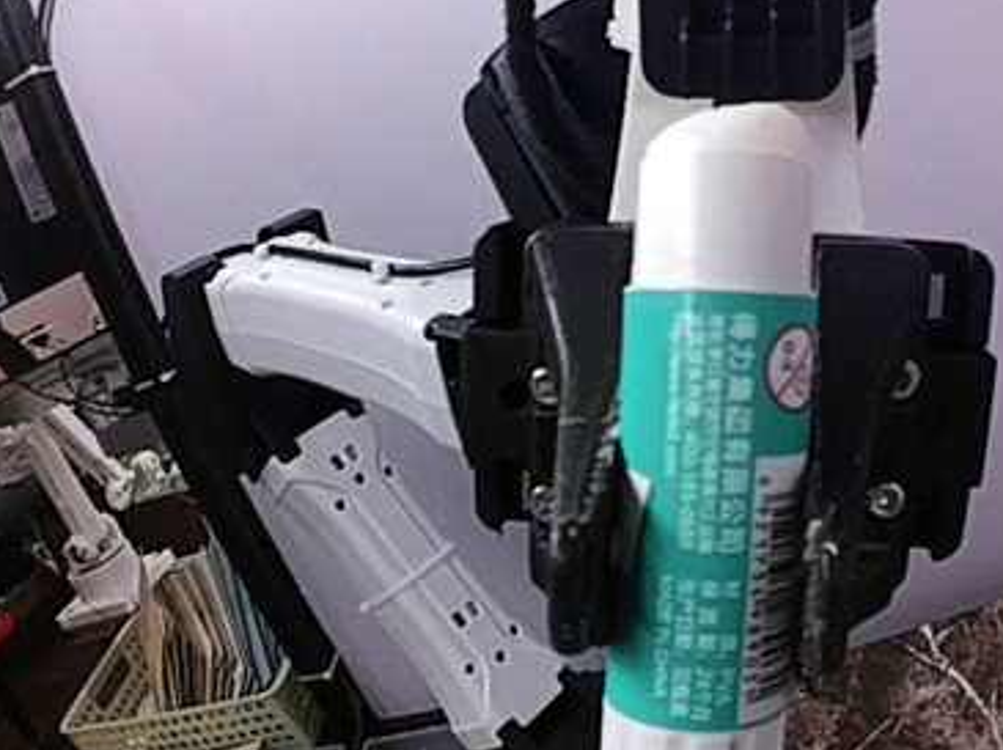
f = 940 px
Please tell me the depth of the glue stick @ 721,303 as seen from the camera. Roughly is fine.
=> 10 centimetres from the camera.
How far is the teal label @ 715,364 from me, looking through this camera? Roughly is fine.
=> 10 centimetres.
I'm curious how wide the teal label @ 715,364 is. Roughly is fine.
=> Probably around 2 centimetres.
